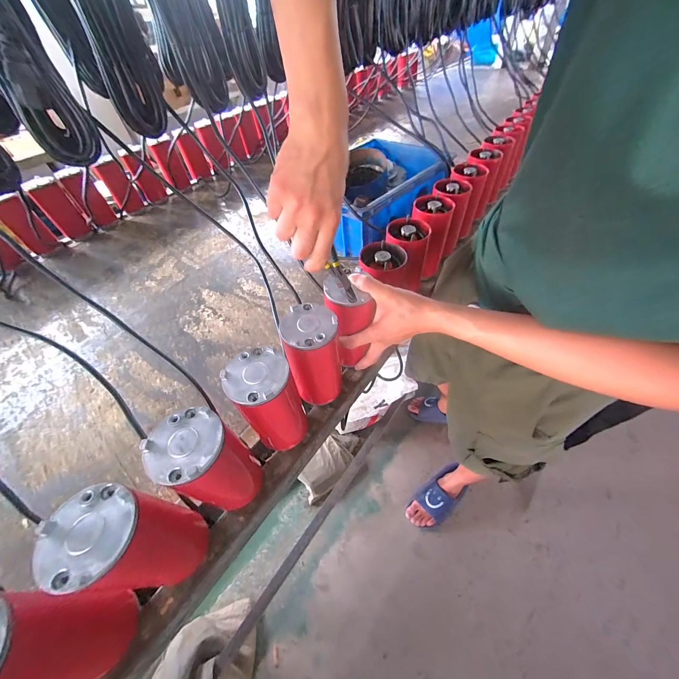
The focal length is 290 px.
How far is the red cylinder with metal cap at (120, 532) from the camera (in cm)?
30.6
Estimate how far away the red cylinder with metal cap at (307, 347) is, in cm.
43.4
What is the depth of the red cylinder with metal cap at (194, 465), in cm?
34.9
